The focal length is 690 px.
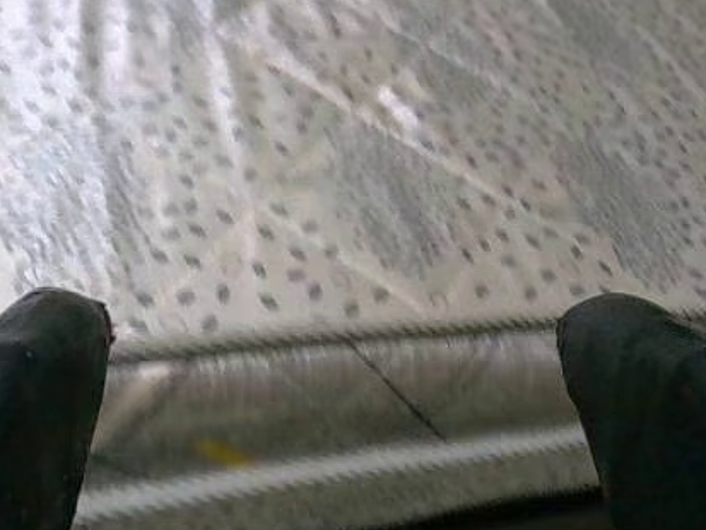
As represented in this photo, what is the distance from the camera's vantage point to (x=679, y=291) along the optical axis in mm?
389

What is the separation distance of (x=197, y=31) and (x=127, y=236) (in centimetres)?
15.9

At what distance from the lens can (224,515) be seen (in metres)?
0.34

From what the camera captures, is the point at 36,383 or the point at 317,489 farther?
the point at 317,489

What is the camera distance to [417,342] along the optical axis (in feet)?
1.03

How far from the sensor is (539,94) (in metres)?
0.46

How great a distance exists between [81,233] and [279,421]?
0.386 feet

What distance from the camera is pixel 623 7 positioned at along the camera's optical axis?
584mm

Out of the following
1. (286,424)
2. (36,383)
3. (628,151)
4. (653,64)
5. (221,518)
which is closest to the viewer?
(36,383)

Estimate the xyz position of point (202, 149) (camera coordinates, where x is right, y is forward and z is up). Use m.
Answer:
(-0.075, 0.341, 0.057)

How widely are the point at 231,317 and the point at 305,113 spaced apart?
0.14 metres

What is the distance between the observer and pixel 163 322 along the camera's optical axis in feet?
0.91

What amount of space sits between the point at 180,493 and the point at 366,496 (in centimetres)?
10.9

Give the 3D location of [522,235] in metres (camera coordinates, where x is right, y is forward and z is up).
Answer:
(0.088, 0.375, 0.015)

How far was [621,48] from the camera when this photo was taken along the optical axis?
0.54 m

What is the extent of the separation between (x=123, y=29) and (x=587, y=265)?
0.925 feet

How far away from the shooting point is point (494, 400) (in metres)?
0.34

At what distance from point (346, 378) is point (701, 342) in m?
0.23

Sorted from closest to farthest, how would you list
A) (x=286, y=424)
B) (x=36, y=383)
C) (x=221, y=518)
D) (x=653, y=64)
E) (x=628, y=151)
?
1. (x=36, y=383)
2. (x=286, y=424)
3. (x=221, y=518)
4. (x=628, y=151)
5. (x=653, y=64)

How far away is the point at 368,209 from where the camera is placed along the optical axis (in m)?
0.35

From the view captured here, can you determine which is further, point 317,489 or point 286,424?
point 317,489

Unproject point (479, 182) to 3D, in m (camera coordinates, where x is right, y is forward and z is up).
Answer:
(0.068, 0.391, 0.045)

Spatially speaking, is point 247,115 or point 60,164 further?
point 247,115
